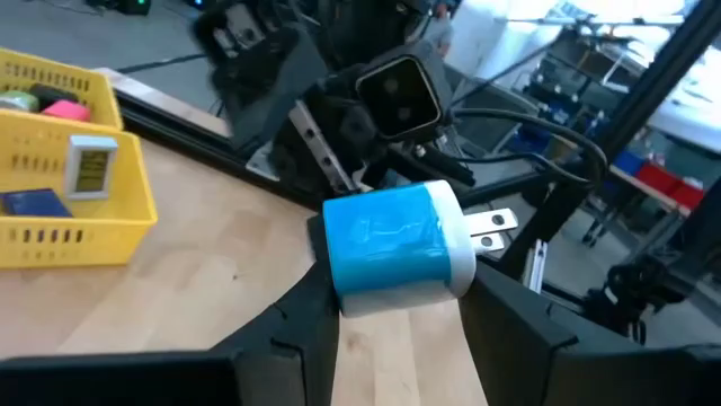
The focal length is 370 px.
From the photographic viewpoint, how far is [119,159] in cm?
35.8

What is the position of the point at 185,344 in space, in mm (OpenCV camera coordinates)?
(-136, 105, 277)

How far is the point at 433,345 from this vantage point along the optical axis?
407mm

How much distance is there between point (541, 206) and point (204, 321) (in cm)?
48.6

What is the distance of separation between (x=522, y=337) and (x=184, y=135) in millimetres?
546

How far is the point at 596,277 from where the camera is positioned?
334.9 centimetres

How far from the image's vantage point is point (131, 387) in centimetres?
3.6

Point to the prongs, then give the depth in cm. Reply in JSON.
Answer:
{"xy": [490, 227], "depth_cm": 9.5}

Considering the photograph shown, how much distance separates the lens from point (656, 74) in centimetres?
45.5

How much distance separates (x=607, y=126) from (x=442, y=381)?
0.400 m

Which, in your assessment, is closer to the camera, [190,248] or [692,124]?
[190,248]

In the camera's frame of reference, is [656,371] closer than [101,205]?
Yes

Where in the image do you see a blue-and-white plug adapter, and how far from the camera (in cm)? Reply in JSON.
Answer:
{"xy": [394, 241], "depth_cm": 8.6}

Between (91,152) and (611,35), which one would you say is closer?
(91,152)

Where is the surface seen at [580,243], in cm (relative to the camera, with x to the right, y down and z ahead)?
(244.7, 40.7, 407.9)

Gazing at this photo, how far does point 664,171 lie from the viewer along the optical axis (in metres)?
3.246

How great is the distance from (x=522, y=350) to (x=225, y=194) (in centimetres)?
45.3

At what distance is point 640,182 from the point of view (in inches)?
135.59

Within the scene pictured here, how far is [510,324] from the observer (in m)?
0.071
